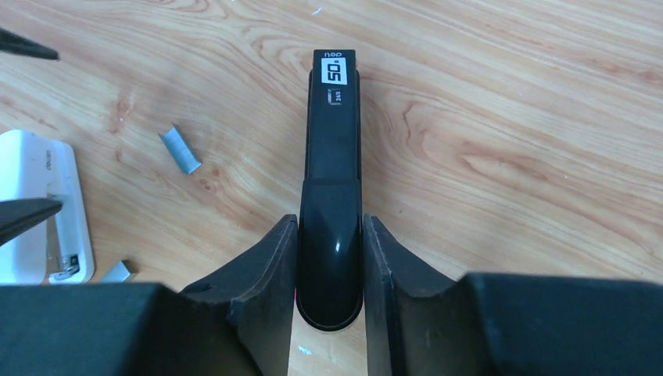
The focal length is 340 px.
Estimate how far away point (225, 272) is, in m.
0.086
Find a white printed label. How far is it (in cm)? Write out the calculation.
Pixel: (335, 72)
Opposite edges: (321, 71), (346, 71)
Apparent size = 346 - 321 = 25 px
True size ≈ 1.3 cm
Distance from the camera = focal length · true size / apparent size = 340 · 1.3 / 25 = 17.7 cm
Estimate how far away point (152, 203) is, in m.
0.229
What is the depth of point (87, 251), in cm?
22.6
